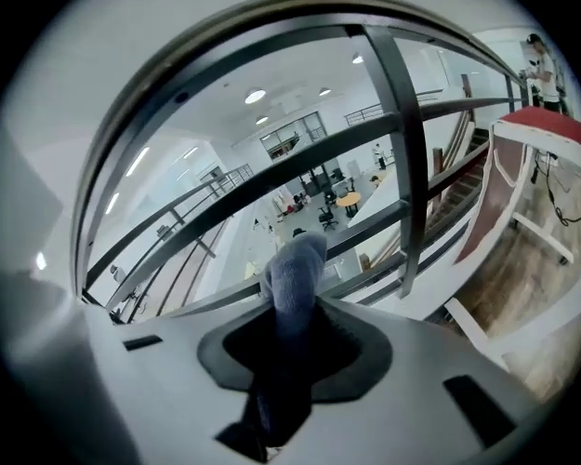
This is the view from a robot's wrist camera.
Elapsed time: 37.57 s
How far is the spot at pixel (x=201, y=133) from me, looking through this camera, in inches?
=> Depth: 108.1 inches.
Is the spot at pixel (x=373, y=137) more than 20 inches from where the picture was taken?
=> Nope.
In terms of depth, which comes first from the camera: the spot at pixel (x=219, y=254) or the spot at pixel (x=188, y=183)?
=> Closer: the spot at pixel (x=219, y=254)
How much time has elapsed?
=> 37.57 s
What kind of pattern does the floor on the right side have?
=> Wood grain
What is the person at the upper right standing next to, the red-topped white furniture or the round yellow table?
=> The red-topped white furniture
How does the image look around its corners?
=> The corners are dark and the view is bent, as with a fisheye lens.
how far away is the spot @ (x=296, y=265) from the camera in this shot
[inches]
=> Around 4.2 inches.
